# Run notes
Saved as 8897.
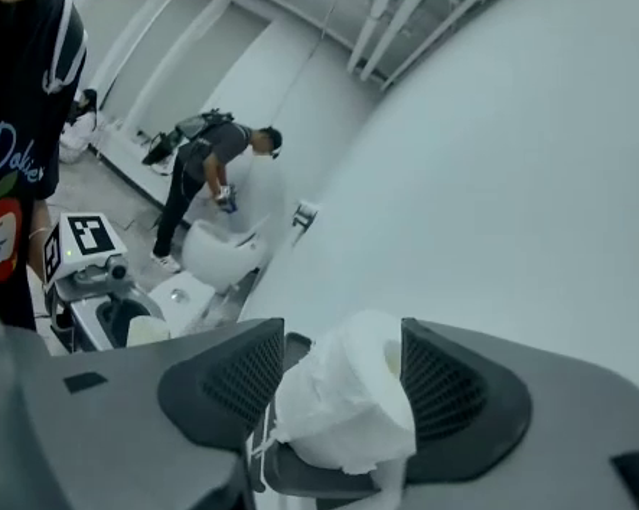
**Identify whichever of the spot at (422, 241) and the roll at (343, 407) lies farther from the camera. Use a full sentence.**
Of the spot at (422, 241) and the roll at (343, 407), the more remote from the camera is the spot at (422, 241).

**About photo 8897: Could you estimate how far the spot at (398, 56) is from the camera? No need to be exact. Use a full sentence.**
The photo places the spot at (398, 56) at a depth of 120cm.

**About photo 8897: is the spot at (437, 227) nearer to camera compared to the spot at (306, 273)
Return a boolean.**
True

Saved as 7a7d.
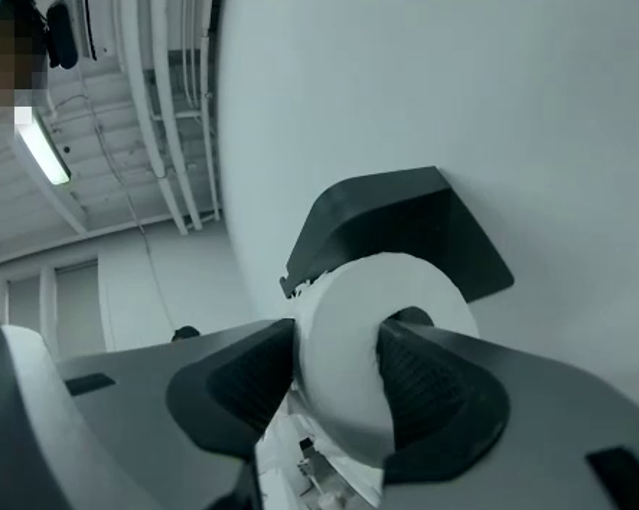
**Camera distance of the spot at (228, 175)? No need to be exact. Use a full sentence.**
Relative to the camera, the spot at (228, 175) sits at a depth of 117cm.

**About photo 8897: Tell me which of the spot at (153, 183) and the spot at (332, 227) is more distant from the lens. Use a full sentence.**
Measured from the camera, the farther of the spot at (153, 183) and the spot at (332, 227) is the spot at (153, 183).

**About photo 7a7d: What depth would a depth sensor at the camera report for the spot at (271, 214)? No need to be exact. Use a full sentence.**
Looking through the camera, the spot at (271, 214) is about 56cm away.

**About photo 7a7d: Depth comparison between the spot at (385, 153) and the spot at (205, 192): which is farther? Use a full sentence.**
Of the two, the spot at (385, 153) and the spot at (205, 192), the farther is the spot at (205, 192).

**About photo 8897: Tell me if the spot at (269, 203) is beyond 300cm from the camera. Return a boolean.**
False

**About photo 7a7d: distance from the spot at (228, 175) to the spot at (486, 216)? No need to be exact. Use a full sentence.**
The Euclidean distance from the spot at (228, 175) to the spot at (486, 216) measures 130cm.

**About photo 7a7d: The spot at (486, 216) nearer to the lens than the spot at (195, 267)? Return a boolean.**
True

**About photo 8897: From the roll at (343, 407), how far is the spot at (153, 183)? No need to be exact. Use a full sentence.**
The distance from the roll at (343, 407) to the spot at (153, 183) is 219cm.

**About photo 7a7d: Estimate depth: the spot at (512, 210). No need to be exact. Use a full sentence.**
From where the picture was taken, the spot at (512, 210) is about 10cm away.

